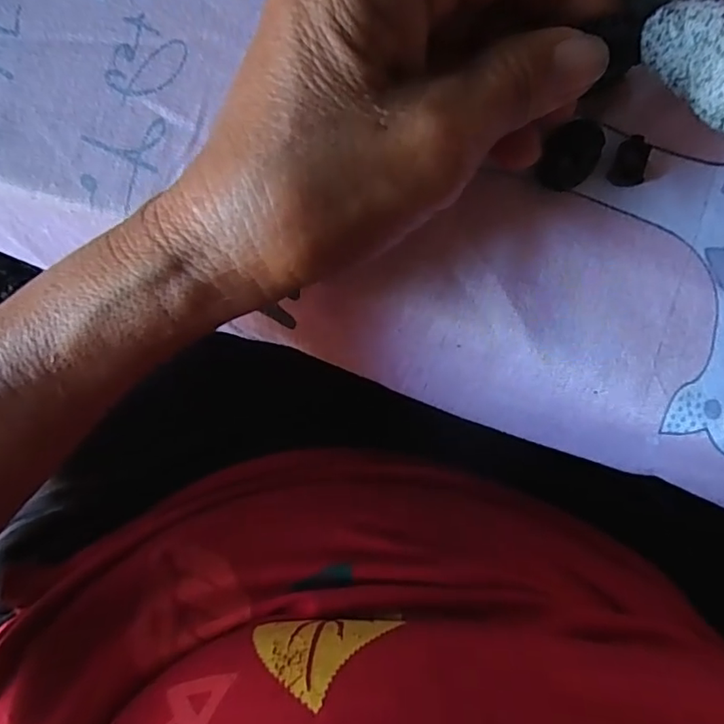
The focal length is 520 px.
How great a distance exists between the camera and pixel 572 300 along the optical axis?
18.1cm

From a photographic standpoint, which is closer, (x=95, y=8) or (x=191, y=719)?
(x=191, y=719)

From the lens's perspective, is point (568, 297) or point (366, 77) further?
point (568, 297)

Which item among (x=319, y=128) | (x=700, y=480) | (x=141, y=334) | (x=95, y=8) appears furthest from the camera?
(x=700, y=480)

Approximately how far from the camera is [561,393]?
7.53 inches

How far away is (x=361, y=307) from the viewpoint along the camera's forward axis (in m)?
0.190

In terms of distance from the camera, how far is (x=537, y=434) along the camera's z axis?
21.2cm

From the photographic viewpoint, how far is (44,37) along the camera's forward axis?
0.172 m

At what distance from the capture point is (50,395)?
13.7 centimetres

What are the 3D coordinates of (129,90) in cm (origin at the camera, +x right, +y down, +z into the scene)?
(-8.1, -9.4, 17.4)

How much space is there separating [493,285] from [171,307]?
10.8cm

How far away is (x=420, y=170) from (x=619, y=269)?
0.100 meters

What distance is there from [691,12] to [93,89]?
0.181m

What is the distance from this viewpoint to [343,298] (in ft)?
0.614

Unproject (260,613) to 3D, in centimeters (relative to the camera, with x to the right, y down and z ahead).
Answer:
(-3.4, 8.4, 18.1)

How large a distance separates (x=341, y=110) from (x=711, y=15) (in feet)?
0.302

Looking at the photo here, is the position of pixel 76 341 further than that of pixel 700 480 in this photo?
No

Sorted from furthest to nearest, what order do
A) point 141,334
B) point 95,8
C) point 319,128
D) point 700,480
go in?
1. point 700,480
2. point 95,8
3. point 141,334
4. point 319,128

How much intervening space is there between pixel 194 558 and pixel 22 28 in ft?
0.655

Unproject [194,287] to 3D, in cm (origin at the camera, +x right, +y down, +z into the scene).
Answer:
(-4.0, -1.8, 12.2)

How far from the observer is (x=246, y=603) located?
0.185 metres

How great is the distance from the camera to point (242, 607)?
0.184 metres

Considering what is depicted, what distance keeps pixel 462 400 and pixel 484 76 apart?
122 millimetres
